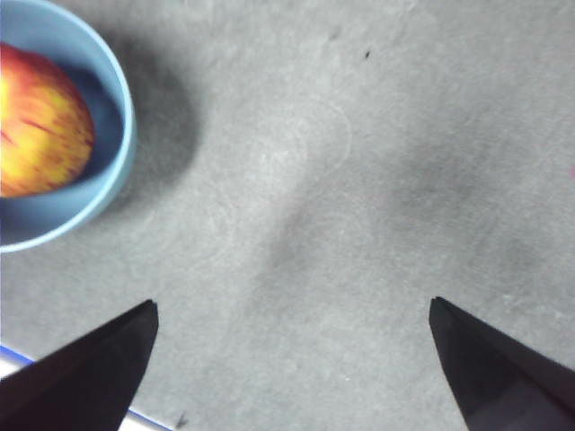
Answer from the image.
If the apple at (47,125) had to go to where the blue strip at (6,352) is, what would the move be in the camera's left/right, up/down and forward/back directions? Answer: 4.9 cm left, 11.8 cm down and 4.2 cm forward
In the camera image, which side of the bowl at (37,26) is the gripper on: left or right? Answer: right
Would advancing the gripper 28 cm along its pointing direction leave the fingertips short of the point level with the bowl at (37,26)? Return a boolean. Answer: false
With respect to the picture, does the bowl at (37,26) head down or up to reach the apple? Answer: down
